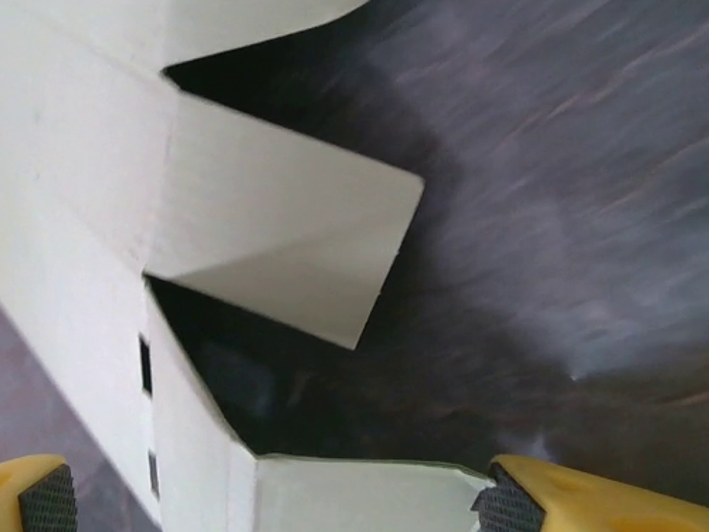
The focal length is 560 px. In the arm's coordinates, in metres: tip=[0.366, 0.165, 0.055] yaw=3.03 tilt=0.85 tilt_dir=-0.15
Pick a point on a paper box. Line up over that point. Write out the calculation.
Paper box: at (78, 176)
Going straight down, the gripper lands at: (277, 480)
Offset right in the picture ≈ -0.074 m
Offset up in the picture ≈ 0.037 m
Picture right, in the arm's axes = (cos(yaw), sin(yaw)) = (cos(3.03), sin(3.03)) = (-0.994, 0.111)
Picture up, in the arm's axes = (-sin(yaw), cos(yaw)) = (-0.111, -0.994)
Move = offset right · picture right + offset up · picture up = -0.074 · (-0.994, 0.111) + 0.037 · (-0.111, -0.994) = (0.069, -0.045) m
New position = tip + move = (0.366, 0.165) + (0.069, -0.045) = (0.435, 0.120) m
Length of the move = √(0.069² + (-0.045)²) = 0.082 m
Lined up before the move (within 0.02 m)? 0.082 ≥ 0.02, so no
